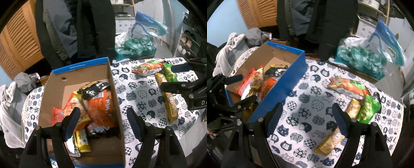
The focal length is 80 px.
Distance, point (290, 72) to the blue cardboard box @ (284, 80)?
About 1.1 inches.

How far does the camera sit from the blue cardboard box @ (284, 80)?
About 8.8 inches.

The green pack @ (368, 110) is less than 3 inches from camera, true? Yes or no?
No.

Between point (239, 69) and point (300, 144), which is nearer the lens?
Point (300, 144).

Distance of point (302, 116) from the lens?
About 9.6 inches.

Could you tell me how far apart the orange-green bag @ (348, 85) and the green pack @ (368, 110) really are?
About 4.2 inches.

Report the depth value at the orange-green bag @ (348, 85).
About 9.0 inches.

